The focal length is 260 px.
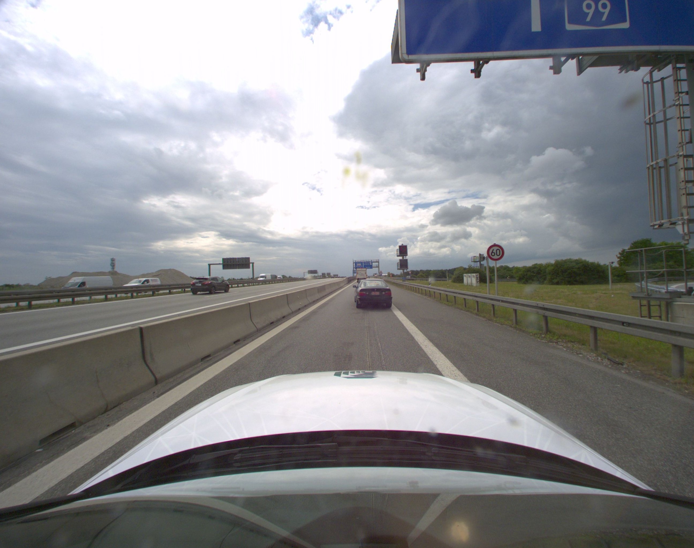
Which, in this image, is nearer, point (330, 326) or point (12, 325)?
point (330, 326)

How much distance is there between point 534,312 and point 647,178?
407 centimetres

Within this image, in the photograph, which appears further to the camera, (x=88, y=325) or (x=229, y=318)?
(x=88, y=325)

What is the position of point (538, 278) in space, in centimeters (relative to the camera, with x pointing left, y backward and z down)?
(-2800, -3897, 95)

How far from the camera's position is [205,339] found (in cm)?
506

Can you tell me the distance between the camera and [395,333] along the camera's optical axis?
6.67m

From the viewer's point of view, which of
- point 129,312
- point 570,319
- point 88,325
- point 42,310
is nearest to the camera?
point 570,319

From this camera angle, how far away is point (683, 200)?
18.6ft

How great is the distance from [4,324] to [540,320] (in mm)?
17031

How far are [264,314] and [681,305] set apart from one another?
10.1 m

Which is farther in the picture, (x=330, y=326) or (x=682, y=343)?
(x=330, y=326)

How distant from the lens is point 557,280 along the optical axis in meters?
35.2

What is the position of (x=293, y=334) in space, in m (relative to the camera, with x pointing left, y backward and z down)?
(1.52, -6.80, 1.61)

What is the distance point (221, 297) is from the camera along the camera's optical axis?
64.3 feet

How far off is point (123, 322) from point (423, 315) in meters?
10.8

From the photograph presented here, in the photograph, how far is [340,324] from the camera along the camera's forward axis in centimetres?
808

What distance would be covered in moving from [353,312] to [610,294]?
743 inches

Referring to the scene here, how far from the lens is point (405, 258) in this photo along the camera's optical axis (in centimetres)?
4304

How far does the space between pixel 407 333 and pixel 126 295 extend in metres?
24.9

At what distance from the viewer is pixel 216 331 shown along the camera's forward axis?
5.49 m

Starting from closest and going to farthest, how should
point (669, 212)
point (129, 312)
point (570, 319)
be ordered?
point (570, 319), point (669, 212), point (129, 312)

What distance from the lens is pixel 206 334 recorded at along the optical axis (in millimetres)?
5194

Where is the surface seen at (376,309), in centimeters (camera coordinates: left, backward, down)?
(-112, -1165, 163)
